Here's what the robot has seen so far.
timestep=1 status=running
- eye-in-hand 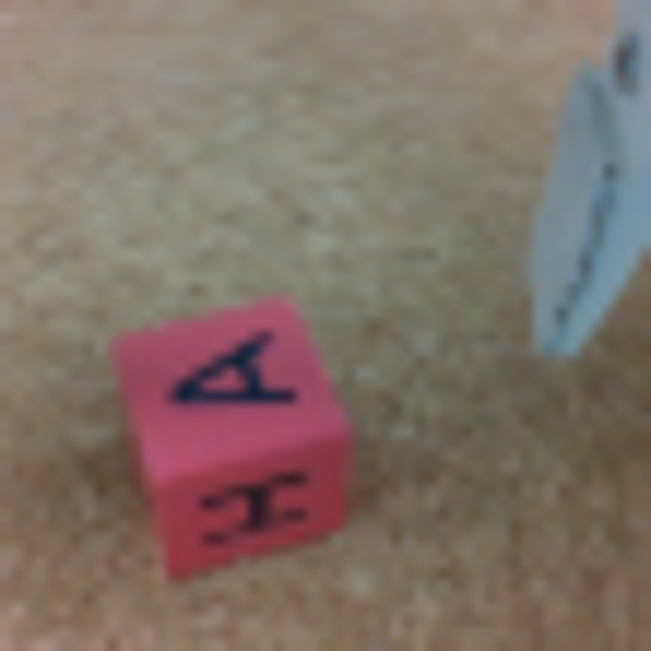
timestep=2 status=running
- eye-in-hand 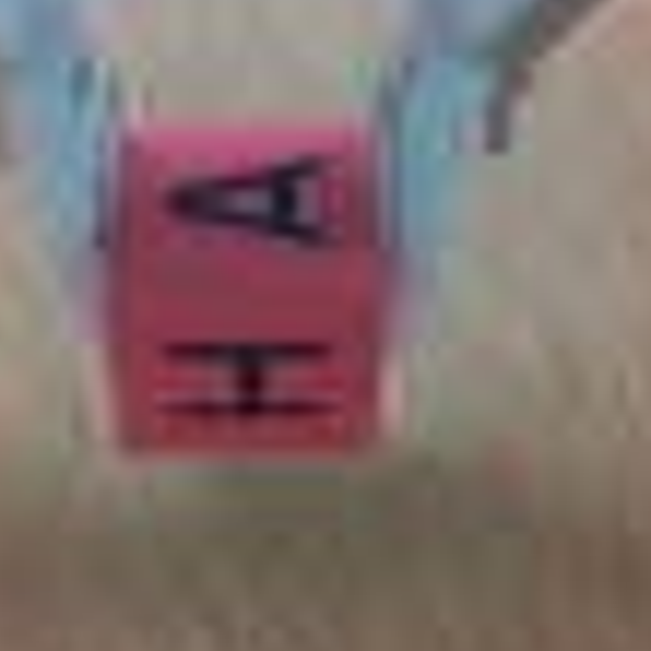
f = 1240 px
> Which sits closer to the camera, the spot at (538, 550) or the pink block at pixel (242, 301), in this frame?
The pink block at pixel (242, 301).
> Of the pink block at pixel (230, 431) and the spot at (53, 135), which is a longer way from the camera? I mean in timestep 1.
The spot at (53, 135).
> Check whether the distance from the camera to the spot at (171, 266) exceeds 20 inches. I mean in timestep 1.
No.
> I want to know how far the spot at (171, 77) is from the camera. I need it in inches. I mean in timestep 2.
11.5 inches.
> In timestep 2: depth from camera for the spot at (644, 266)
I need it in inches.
9.5 inches.
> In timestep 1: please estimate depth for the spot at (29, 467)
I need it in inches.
9.4 inches.
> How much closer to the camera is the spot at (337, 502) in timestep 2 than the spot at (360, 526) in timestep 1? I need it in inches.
1.3 inches.
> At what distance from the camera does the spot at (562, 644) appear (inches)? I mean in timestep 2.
7.3 inches.
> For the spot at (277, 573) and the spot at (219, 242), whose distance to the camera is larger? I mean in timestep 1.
The spot at (219, 242).
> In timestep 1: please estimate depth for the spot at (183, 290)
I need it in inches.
10.6 inches.
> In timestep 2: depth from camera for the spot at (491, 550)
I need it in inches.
7.7 inches.
